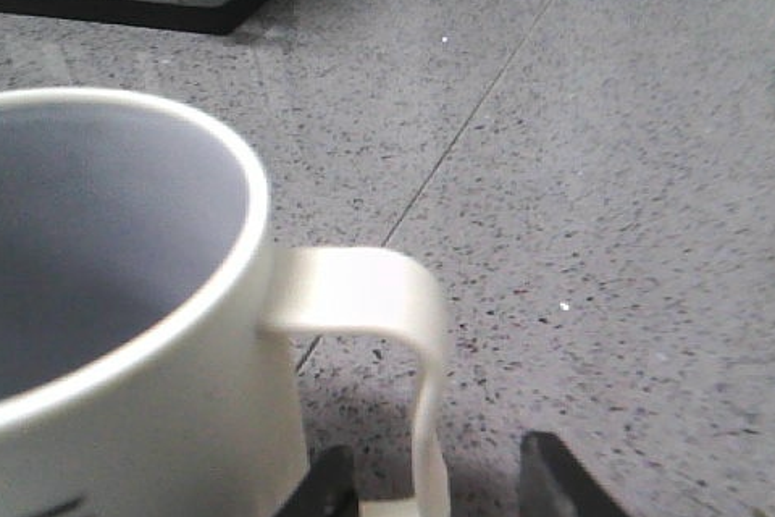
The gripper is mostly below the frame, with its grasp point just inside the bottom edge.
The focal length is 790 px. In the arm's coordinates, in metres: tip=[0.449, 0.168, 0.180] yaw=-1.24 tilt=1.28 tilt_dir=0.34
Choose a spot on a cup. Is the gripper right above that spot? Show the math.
Cup: at (79, 424)
Going straight down, the gripper lands: below the picture
Gap right in the picture ≈ -0.039 m
Gap up in the picture ≈ -0.014 m, after correcting for the viewing angle (in raw pixels, the point is above the landing spot)
Picture right, in the arm's axes = (cos(yaw), sin(yaw)) = (cos(-1.24), sin(-1.24)) = (0.325, -0.946)
Picture up, in the arm's axes = (-sin(yaw), cos(yaw)) = (0.946, 0.325)
Move = gap right * picture right + gap up * picture up = -0.039 * (0.325, -0.946) + (-0.014) * (0.946, 0.325) = (-0.026, 0.032) m
Goal = tip + move = (0.449, 0.168) + (-0.026, 0.032) = (0.423, 0.200) m
Distance to move = sqrt((-0.026)^2 + 0.032^2) = 0.041 m
Lined up (within 0.02 m)? 0.041 >= 0.02, so no
